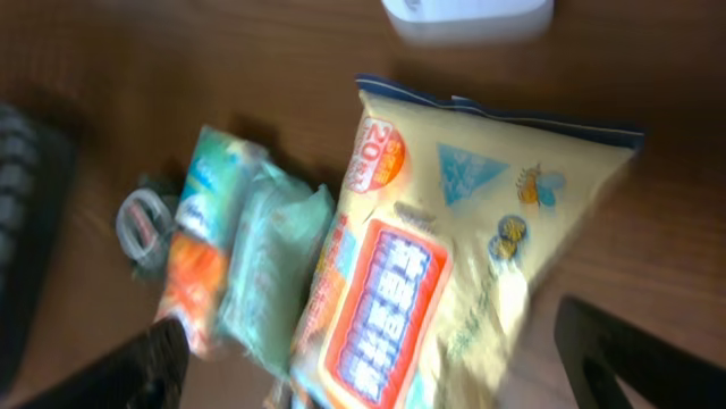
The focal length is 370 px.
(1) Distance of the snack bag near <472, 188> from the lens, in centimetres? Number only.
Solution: 15.6
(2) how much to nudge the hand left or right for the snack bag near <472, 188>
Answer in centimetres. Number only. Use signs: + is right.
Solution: 4.7
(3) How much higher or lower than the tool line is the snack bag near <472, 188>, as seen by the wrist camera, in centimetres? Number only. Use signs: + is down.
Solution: -1.2
